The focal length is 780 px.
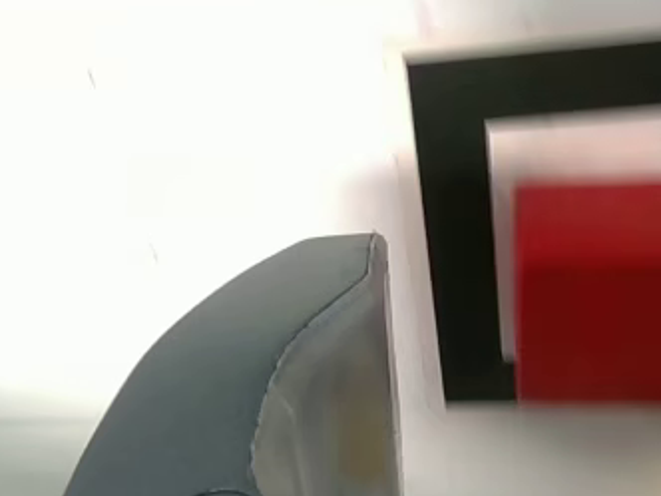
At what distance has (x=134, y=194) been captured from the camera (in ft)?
0.713

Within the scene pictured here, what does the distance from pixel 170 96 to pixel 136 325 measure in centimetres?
7.5

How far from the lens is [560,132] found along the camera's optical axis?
0.188 meters

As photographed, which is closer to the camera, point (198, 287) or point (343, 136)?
point (343, 136)

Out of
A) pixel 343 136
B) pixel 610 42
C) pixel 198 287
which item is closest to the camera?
pixel 610 42

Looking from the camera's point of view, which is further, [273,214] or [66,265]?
[66,265]

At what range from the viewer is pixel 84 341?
24.7 centimetres

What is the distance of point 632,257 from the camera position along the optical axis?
16.0cm

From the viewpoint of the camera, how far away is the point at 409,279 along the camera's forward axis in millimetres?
216

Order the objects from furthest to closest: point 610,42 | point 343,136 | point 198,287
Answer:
point 198,287
point 343,136
point 610,42

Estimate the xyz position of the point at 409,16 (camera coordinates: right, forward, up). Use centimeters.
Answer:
(1.8, 18.1, 5.2)

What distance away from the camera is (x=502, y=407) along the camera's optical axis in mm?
232

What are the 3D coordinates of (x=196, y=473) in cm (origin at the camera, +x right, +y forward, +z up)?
(-1.3, 7.7, -2.2)

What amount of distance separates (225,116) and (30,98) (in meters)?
0.052

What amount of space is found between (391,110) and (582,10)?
1.93 inches

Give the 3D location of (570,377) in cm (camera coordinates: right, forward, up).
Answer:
(5.5, 17.4, -3.0)

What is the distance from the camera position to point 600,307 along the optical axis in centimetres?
16.5

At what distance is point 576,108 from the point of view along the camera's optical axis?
0.184 metres

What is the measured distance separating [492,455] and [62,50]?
170 mm

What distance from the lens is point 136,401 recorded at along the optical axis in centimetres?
8.8

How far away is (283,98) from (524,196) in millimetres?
64
